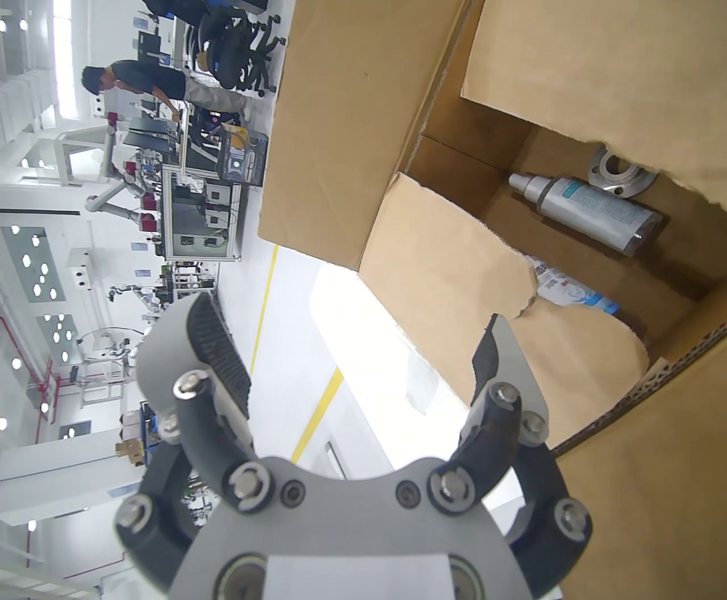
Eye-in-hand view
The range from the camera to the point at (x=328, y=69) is 8.7in.
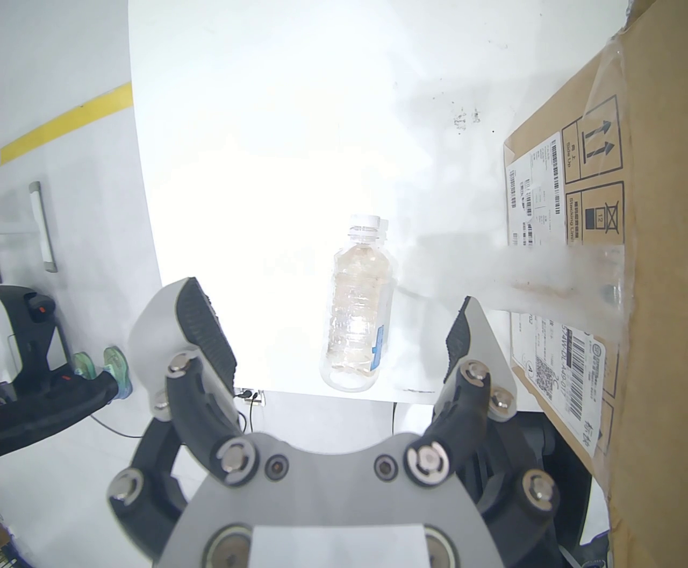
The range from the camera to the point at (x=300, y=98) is 11.0in.
